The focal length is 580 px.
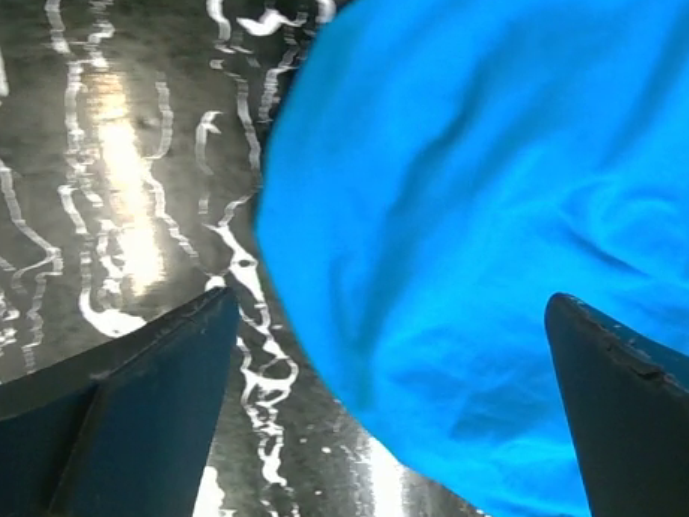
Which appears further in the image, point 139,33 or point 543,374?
point 543,374

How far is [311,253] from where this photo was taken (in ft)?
0.870

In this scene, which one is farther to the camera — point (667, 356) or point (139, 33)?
point (139, 33)

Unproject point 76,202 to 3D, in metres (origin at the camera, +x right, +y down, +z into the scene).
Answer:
(-0.112, -0.024, 0.256)

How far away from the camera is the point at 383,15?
0.235m

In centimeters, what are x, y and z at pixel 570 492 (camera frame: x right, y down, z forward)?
(13.1, 13.6, 33.2)

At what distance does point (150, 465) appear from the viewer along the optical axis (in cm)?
10.5

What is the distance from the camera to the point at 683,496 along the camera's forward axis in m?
0.079

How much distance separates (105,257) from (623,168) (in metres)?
0.239

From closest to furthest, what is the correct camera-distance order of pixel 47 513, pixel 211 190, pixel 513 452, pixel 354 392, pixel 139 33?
pixel 47 513
pixel 139 33
pixel 211 190
pixel 354 392
pixel 513 452

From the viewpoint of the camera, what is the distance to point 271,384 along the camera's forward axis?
0.306 metres

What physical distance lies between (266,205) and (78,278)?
9.1 cm

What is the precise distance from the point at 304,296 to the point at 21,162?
0.129 metres

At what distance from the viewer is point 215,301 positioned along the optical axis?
0.138 meters

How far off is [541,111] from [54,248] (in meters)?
0.221

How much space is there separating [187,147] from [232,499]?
197mm

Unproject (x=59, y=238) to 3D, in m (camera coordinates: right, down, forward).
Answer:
(-0.122, -0.009, 0.261)

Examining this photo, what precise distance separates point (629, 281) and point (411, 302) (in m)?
0.131

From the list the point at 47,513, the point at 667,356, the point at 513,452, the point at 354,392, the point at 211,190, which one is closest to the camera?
the point at 47,513

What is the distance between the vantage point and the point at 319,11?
238 millimetres

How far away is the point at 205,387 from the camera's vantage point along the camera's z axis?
0.432 feet

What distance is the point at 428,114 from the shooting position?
0.246 metres

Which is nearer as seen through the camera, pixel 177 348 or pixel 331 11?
pixel 177 348
